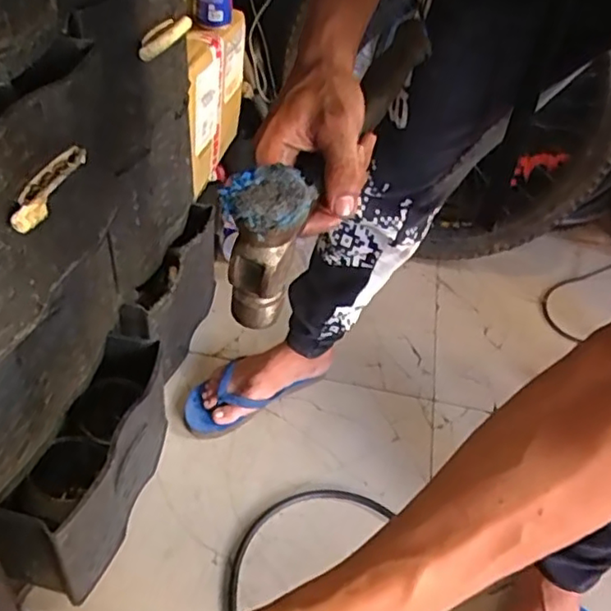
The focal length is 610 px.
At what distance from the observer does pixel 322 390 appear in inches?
41.72

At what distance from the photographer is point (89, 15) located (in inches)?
25.02

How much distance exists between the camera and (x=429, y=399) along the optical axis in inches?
42.02

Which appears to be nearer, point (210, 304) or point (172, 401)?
point (172, 401)

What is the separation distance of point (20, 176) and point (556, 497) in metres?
0.457

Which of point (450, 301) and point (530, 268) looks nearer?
point (450, 301)

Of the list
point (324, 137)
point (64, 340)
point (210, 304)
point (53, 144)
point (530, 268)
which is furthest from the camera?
point (530, 268)

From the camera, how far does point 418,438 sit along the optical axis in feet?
3.298

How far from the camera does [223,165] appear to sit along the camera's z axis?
136.7 cm

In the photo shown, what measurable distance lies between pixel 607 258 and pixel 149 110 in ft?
3.565

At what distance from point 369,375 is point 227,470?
1.028 feet

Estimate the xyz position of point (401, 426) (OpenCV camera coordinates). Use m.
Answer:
(0.161, 0.202, 1.019)

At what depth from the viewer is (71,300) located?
71.3 cm

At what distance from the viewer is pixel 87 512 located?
2.239 feet

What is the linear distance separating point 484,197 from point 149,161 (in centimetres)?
75.6

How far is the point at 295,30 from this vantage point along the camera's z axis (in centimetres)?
121.5

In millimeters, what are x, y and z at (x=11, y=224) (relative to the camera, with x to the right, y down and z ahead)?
(-224, -62, 465)

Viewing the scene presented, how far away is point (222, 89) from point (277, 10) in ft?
0.967

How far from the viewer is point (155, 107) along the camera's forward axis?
2.726 feet

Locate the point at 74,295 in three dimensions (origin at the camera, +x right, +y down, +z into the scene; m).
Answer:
(-0.273, -0.012, 0.719)

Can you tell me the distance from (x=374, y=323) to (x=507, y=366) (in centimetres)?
26.1

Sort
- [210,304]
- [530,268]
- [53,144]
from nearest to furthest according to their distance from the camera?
[53,144] < [210,304] < [530,268]

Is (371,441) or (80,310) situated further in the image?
(371,441)
